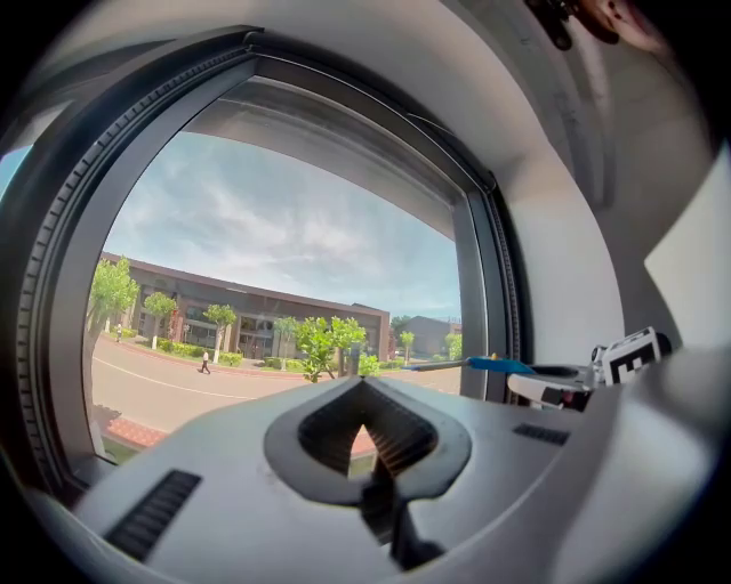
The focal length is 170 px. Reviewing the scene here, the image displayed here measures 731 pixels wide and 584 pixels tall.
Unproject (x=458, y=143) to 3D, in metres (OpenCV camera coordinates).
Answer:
(0.276, -0.430, 0.363)

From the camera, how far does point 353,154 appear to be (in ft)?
1.34

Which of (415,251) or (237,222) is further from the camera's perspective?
(415,251)

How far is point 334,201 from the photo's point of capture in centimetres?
38.7

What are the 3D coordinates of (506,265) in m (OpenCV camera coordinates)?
(0.414, -0.078, 0.407)

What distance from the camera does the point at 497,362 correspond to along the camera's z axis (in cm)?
19.9

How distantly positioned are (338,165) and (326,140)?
0.284 feet

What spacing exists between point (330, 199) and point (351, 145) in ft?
0.64

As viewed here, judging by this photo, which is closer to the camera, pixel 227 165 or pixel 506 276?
pixel 227 165

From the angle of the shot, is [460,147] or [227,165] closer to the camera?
[227,165]

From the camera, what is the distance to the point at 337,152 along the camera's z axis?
1.266ft

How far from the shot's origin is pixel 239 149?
0.28 m

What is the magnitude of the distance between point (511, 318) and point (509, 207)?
39.1 centimetres

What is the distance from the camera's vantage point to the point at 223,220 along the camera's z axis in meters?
0.28

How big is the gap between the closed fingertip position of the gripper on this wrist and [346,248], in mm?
336

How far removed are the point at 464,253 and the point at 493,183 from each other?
11.65 inches

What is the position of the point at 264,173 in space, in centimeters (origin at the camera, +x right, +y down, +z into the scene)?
(-21.8, -26.5, 30.8)

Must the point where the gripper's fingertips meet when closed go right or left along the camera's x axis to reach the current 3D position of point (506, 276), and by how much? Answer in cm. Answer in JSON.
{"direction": "right", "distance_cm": 39.8}

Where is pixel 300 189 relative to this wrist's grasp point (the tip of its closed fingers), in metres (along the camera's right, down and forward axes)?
(-0.149, -0.290, 0.240)

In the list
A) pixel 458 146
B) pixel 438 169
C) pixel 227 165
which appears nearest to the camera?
pixel 227 165

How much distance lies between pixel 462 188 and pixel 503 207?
0.533 feet

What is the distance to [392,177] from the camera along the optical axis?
1.536 ft

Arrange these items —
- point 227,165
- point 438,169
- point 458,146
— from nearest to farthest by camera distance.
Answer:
1. point 227,165
2. point 458,146
3. point 438,169

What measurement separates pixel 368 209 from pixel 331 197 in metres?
0.10

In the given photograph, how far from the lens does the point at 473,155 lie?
404mm

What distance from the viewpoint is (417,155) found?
442mm
